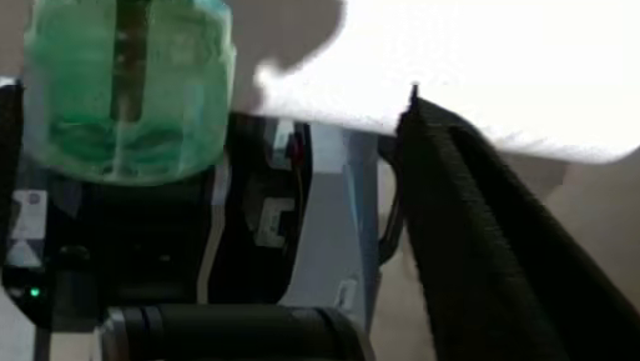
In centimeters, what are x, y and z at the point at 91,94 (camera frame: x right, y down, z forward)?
(-4.1, -1.5, 14.0)

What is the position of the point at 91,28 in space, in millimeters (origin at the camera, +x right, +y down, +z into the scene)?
(-39, -26, 135)

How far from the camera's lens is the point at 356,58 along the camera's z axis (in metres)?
0.280

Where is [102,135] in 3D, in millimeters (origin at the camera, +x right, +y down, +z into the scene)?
(-40, -8, 146)

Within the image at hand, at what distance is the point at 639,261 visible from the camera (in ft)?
4.569

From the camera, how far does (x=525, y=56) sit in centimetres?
30.0

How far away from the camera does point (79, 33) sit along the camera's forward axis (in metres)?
0.135

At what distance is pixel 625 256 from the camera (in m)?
1.379

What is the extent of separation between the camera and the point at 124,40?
136 millimetres

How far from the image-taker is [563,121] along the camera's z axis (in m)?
0.318

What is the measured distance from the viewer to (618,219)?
133.6 centimetres

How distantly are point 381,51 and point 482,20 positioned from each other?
35 mm

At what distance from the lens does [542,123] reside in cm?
31.6
